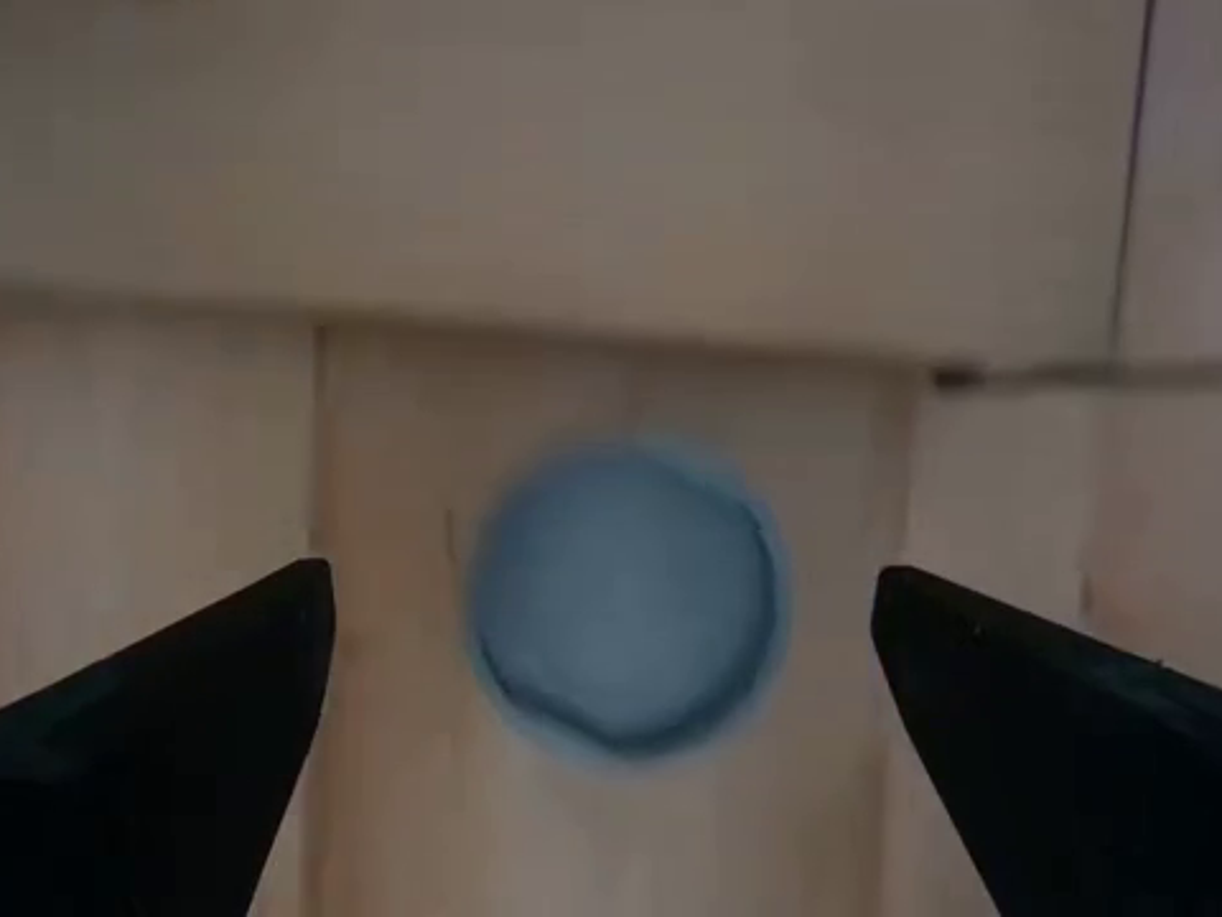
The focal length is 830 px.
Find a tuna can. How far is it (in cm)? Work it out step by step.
Position in the image: (625, 599)
Opposite edges: (469, 599), (785, 599)
Span in the image = 785 - 469 = 316 px
Actual span ≈ 6.5 cm
Depth = focal length * actual span / span in the image = 830 * 6.5 / 316 = 17.1 cm
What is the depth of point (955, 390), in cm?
19.8
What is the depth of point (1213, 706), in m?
0.068
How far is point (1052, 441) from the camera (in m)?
0.201
